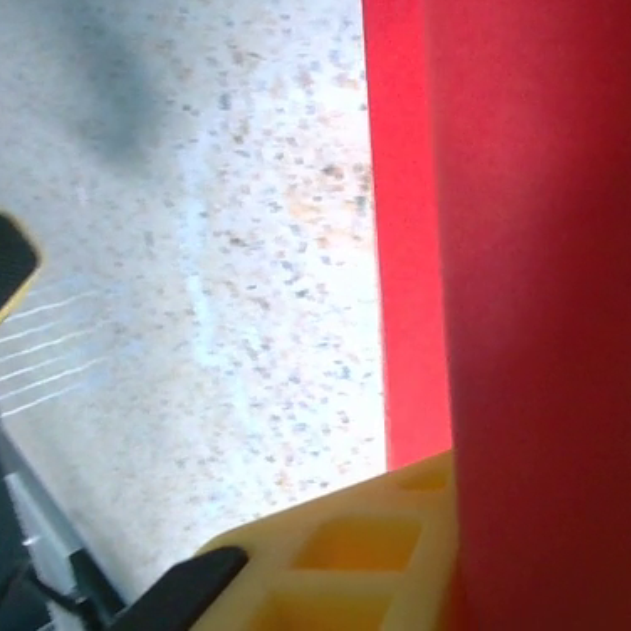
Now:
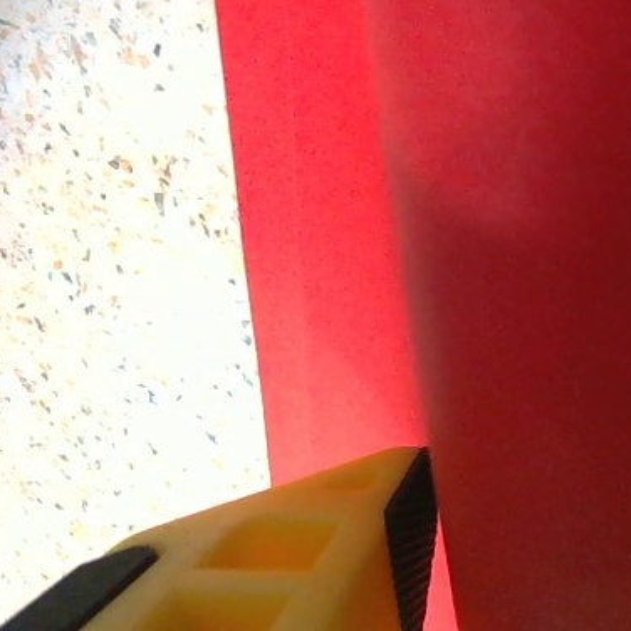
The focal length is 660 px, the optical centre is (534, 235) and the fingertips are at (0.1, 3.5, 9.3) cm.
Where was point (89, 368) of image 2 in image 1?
[299, 343]
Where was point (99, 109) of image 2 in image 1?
[319, 125]
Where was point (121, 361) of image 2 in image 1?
[324, 339]
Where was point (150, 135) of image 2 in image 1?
[357, 146]
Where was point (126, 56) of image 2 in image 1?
[341, 80]
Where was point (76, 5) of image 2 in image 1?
[307, 39]
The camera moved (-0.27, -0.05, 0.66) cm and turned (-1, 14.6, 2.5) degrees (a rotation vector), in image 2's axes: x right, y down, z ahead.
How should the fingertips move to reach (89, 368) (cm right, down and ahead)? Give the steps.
In image 1: (299, 343)
Lens distortion: small
Without the rotation = (299, 343) rotated by (1, -14.6, -2.5) degrees = (92, 361)
Parallax in y = 361 - 368 = -7 px, too small to triangulate
Depth: about 14.5 cm
Right of the camera = (x - centre x) * depth / focal length = (89 - 534) * 14.5 / 660 = -9.8 cm
Down from the camera = (y - centre y) * depth / focal length = (368 - 235) * 14.5 / 660 = 2.9 cm
From the fingertips = (right, down, depth) - fingertips = (-9.8, 2.9, 14.5) - (0.1, 3.5, 9.3) = (-9.9, -0.6, 5.2) cm
If I closed now, would that point be between the fingertips? no
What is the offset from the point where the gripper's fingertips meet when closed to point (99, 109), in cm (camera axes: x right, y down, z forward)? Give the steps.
In image 1: (319, 125)
Lens distortion: small
Without the rotation = (319, 125) rotated by (1, -14.6, -2.5) degrees = (104, 113)
Parallax in x = 104 - 99 = 5 px, too small to triangulate
Depth: about 11.6 cm
Right of the camera = (x - centre x) * depth / focal length = (99 - 534) * 11.6 / 660 = -7.6 cm
Down from the camera = (y - centre y) * depth / focal length = (109 - 235) * 11.6 / 660 = -2.2 cm
From the fingertips = (right, down, depth) - fingertips = (-7.6, -2.2, 11.6) - (0.1, 3.5, 9.3) = (-7.7, -5.7, 2.3) cm
If I closed now, would that point be between the fingertips? no
